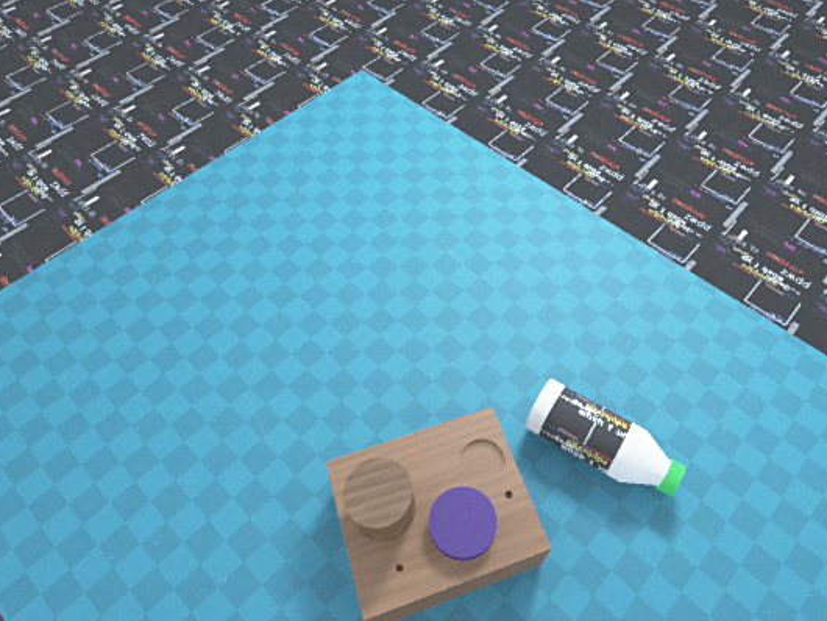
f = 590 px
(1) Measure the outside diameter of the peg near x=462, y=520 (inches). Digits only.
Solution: 2
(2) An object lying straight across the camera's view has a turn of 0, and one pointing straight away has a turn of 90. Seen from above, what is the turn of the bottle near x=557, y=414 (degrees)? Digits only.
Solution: 35
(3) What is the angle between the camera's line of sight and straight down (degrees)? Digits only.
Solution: 33
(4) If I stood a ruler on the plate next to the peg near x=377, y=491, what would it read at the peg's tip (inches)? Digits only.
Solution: 2
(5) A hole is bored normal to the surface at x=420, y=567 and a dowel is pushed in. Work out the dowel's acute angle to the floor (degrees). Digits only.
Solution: 90
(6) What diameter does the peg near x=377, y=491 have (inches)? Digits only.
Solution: 2
